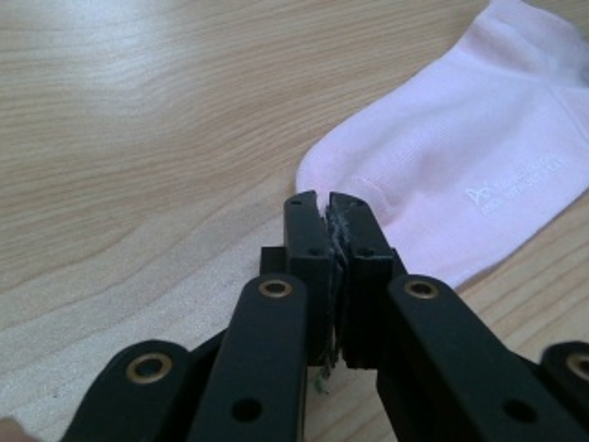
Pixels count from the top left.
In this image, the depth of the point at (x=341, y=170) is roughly 0.118 m.
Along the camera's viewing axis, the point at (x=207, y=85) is 0.137 m out.
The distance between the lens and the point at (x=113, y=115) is 0.121 m.
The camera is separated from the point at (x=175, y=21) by 0.149 m.
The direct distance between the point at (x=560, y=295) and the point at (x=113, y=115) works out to 0.150 m.
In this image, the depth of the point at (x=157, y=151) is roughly 0.118 m.
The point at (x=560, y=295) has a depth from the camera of 0.127 m.
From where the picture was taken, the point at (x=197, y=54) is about 0.143 m away.
